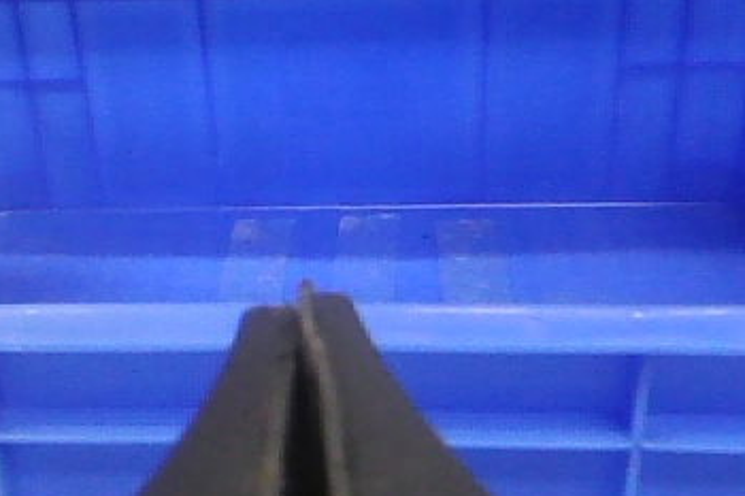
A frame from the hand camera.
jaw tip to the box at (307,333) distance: 15 mm
